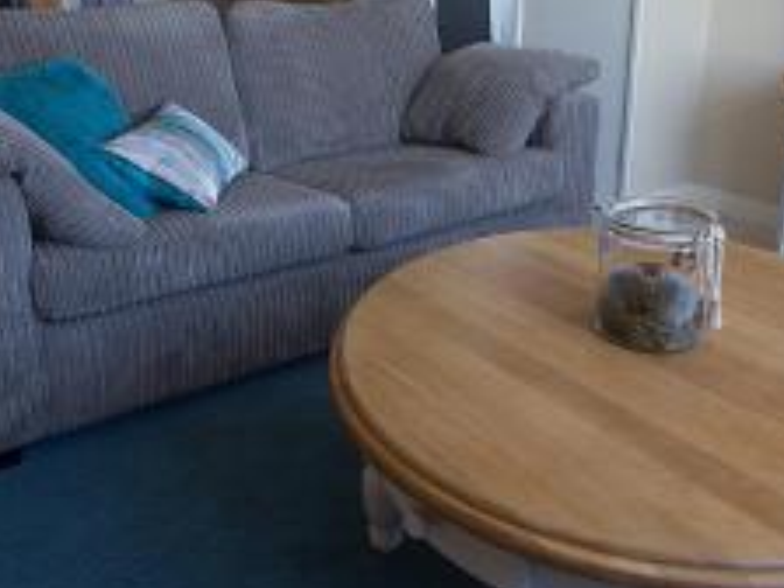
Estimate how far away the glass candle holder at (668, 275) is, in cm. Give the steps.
Edges: (658, 198), (658, 354)
True size ~ 23.9 cm
Size in pixels = 354 - 198 = 156 px
Focal length ~ 800 px
Distance = focal length * true size / size in pixels = 800 * 23.9 / 156 = 122.6 cm
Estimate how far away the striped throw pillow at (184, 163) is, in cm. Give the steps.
Edges: (127, 129), (220, 202)
True size ~ 27.3 cm
Size in pixels = sqrt((220 - 127)**2 + (202 - 129)**2) = 118 px
Distance = focal length * true size / size in pixels = 800 * 27.3 / 118 = 185.1 cm
